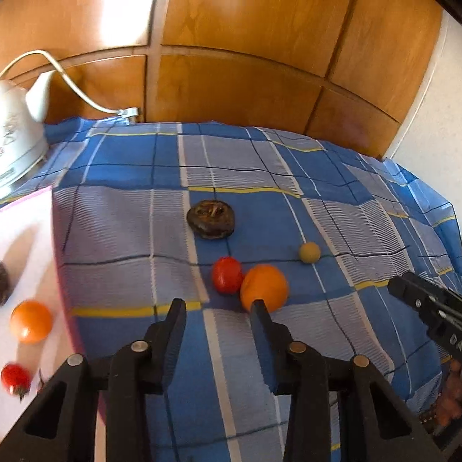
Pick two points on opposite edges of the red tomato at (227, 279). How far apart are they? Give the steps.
Real size ≈ 3.3 cm
Endpoints: (227, 256), (227, 294)
Size in the image = 294 − 256 = 38 px
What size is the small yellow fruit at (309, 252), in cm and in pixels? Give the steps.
Real size ≈ 2.5 cm
Endpoints: (309, 241), (309, 264)
Size in the image = 264 − 241 = 23 px
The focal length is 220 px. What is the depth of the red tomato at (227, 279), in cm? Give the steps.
Depth = focal length × real size / size in the image = 220 × 3.3 / 38 = 19.1 cm
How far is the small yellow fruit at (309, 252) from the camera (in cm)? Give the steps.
Depth = focal length × real size / size in the image = 220 × 2.5 / 23 = 23.9 cm
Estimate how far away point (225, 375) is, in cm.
14.3
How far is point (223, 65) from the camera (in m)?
0.319
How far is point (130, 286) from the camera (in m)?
0.171
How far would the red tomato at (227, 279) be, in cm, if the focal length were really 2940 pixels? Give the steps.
Depth = focal length × real size / size in the image = 2940 × 3.3 / 38 = 255.3 cm
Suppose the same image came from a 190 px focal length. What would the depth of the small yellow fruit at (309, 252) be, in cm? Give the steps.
Depth = focal length × real size / size in the image = 190 × 2.5 / 23 = 20.7 cm
